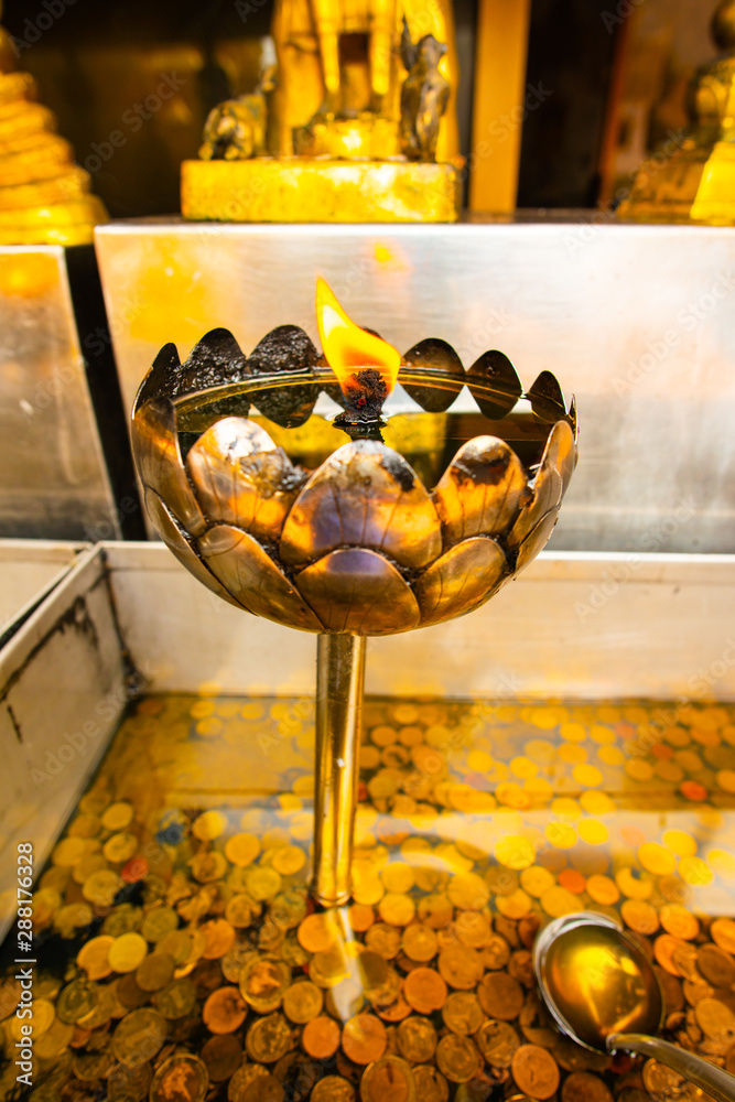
(1) The orange flame and the lamp stem: which of them is farther from the lens?
Solution: lamp stem
(2) Estimate the physical length of the orange flame from the picture. Report lengths in millimeters. Leave out the unit.
Solution: 70
(3) To grasp the lamp stem, what opening width is needed, in millimeters? Leave out the unit.
Solution: 24
